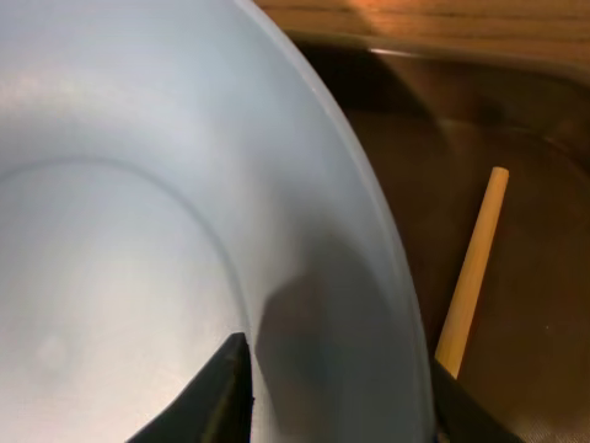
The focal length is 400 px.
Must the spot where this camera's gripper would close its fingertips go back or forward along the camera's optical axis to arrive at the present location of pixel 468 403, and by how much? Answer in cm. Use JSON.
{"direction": "back", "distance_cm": 3.3}

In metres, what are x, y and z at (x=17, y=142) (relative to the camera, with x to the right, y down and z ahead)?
(-0.084, -0.024, 0.128)

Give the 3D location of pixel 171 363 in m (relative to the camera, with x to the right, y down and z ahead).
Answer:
(-0.035, 0.040, 0.116)

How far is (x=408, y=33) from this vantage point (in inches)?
4.61

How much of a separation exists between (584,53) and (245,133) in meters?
0.10

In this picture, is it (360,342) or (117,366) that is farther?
(117,366)

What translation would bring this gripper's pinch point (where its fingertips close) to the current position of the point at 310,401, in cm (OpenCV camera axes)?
(-0.4, 1.0, 0.3)

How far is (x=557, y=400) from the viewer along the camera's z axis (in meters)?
0.09

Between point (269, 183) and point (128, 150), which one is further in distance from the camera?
point (128, 150)

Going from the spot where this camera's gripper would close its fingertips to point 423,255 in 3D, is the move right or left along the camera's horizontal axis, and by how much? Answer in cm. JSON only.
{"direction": "right", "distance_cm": 2.7}

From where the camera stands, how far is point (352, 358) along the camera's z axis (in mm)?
86

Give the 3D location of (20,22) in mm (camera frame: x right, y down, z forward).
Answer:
(-72, -52, 110)

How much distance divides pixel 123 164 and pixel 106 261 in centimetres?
2.9

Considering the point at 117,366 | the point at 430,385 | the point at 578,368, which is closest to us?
the point at 430,385

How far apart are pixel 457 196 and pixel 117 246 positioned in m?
0.10

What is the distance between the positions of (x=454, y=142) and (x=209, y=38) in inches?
2.69

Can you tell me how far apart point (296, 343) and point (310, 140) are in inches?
1.99

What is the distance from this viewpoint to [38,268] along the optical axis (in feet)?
0.42

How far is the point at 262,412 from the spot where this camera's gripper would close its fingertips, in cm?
2.6

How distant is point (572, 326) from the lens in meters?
0.10

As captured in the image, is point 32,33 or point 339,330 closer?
point 339,330

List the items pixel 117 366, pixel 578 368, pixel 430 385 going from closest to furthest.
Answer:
pixel 430 385 → pixel 578 368 → pixel 117 366

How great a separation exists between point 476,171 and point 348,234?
0.05 metres

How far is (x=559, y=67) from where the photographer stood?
9.2 cm

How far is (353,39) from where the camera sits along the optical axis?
108 millimetres

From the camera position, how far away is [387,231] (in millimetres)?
73

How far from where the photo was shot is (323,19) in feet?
0.40
